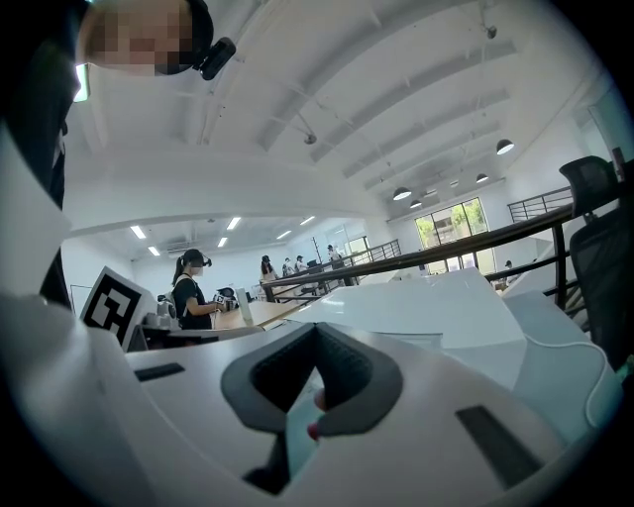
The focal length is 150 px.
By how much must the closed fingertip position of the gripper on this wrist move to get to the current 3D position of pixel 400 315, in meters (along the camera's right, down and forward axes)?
(0.151, 0.059, 0.121)

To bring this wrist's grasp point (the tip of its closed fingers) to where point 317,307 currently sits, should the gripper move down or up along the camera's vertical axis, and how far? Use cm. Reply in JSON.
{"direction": "down", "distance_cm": 10.6}

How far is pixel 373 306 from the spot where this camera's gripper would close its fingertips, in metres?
0.245

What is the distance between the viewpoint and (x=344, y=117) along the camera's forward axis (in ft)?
8.451

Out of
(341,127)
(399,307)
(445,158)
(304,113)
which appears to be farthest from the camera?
(445,158)

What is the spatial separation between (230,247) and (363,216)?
4988mm

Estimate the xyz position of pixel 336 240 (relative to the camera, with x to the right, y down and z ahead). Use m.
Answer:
(0.702, -0.380, 5.355)

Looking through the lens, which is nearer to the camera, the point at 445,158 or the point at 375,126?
the point at 375,126

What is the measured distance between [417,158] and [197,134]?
6023 mm

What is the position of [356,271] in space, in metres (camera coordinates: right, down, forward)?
(0.284, 0.153, 1.058)

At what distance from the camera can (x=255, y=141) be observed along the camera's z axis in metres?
2.491

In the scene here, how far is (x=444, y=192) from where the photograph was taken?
4686 millimetres

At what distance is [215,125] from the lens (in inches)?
62.24

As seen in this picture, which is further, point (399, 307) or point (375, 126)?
point (375, 126)

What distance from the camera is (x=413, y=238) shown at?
5.366 m

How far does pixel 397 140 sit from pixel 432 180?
272.1 centimetres

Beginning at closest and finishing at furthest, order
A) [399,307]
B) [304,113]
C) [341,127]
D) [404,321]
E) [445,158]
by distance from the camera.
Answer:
[404,321] < [399,307] < [304,113] < [341,127] < [445,158]

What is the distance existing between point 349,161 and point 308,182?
1657 millimetres

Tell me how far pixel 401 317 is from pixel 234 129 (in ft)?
10.688

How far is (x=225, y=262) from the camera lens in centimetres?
496.9

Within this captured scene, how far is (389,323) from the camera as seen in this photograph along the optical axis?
8.51 inches

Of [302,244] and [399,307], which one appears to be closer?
[399,307]

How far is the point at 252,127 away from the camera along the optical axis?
2.135m

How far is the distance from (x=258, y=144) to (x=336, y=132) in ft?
5.935

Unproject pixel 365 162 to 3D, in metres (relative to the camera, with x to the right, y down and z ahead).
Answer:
(1.515, -2.763, 4.206)

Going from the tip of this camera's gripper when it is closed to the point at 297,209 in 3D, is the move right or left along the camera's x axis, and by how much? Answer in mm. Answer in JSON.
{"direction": "left", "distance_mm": 411}

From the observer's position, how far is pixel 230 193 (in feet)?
7.228
